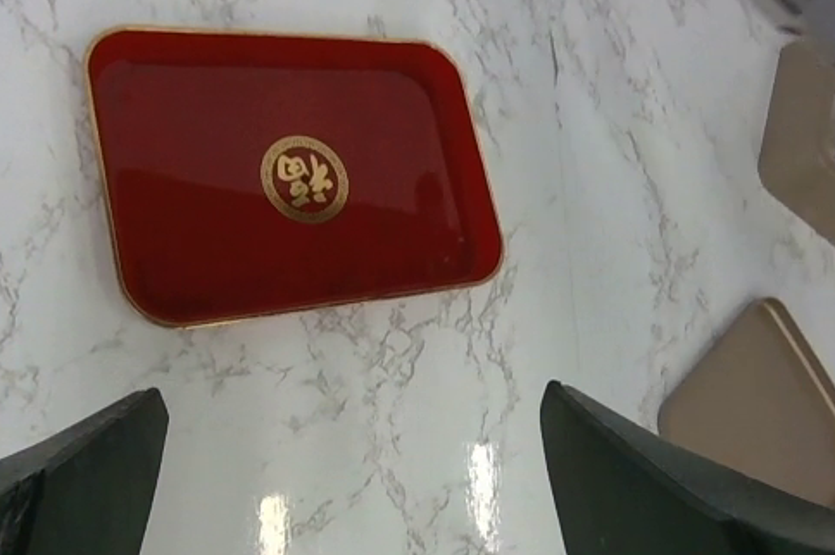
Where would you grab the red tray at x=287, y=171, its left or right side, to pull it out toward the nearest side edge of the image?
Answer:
left
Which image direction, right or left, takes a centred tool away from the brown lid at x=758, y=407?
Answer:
left
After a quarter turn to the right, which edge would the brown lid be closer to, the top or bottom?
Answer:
bottom
